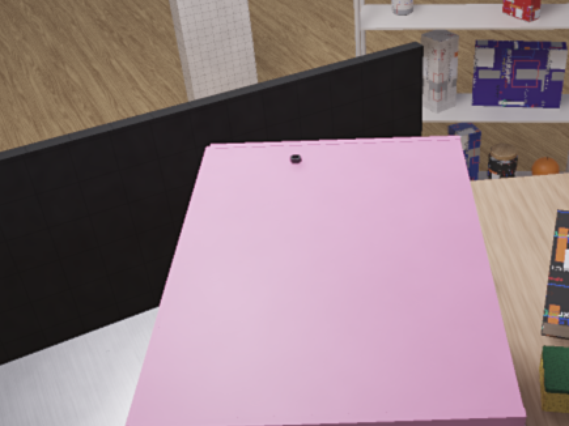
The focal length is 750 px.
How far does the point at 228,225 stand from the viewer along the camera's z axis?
61.4 cm

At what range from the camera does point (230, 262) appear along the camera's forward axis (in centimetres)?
57.5

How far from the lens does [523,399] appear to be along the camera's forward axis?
0.720 meters

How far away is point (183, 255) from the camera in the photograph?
587mm

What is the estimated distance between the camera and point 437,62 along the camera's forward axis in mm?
1878

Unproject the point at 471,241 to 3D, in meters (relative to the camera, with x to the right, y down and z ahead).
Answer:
(0.144, 0.021, 0.567)

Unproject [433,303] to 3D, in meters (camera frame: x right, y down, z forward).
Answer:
(0.104, 0.063, 0.514)

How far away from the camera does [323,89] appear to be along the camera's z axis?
3.452ft

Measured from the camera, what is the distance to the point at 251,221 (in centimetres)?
61.6

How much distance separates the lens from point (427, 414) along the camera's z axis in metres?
0.436

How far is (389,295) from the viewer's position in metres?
0.526
